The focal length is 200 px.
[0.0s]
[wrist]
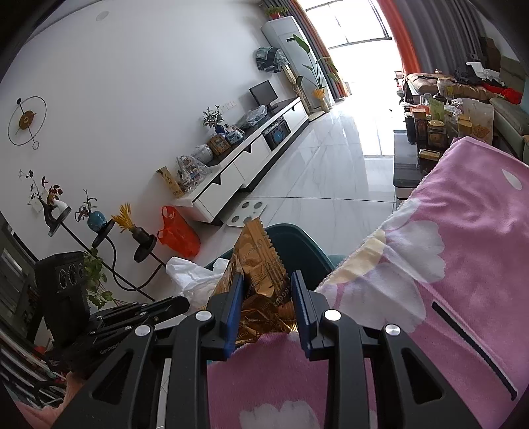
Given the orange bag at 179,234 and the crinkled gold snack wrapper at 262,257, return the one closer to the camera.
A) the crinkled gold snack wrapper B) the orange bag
A)
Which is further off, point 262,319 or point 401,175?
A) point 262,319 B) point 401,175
B)
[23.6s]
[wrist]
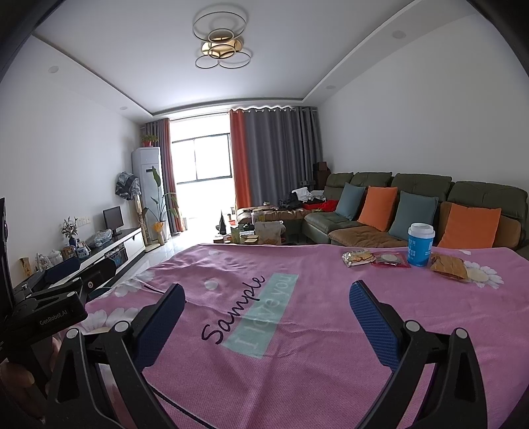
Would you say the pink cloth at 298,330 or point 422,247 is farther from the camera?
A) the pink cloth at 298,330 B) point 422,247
B)
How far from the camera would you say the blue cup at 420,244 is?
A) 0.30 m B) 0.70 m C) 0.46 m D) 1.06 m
A)
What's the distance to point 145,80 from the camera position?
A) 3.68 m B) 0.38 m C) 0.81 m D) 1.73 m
D)
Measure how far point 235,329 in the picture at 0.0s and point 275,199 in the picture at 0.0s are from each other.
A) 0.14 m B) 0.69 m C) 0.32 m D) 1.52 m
D)
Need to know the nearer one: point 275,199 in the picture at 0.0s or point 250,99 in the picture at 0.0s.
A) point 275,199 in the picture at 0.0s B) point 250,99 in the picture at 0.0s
A)
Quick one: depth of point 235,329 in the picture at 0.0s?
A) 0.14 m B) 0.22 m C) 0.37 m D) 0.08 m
D)
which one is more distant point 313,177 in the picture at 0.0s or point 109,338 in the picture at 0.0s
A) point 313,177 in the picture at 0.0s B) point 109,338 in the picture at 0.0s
A)
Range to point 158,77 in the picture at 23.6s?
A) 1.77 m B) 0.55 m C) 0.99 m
A)
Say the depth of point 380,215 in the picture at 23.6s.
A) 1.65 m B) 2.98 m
A)
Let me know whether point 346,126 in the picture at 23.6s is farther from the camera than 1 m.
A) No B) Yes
B)
